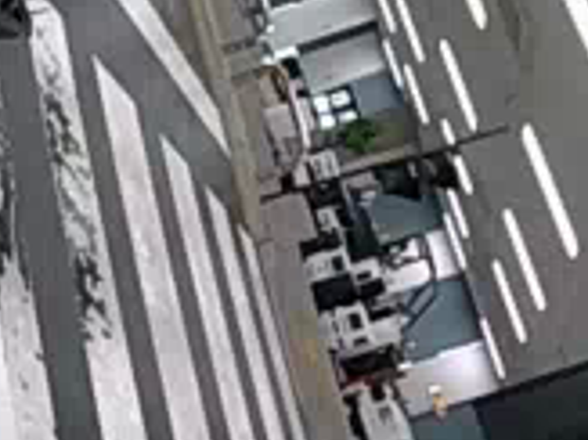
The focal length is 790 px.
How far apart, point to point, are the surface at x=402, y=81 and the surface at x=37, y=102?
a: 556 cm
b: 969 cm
a
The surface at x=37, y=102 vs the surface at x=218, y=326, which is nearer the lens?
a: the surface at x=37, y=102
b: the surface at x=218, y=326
a
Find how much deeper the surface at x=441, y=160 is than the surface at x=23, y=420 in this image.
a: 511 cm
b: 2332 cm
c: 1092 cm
a
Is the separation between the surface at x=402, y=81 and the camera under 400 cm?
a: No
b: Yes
a
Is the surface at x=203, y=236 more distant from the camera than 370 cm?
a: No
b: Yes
b
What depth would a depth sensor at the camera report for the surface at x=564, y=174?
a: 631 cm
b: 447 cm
a
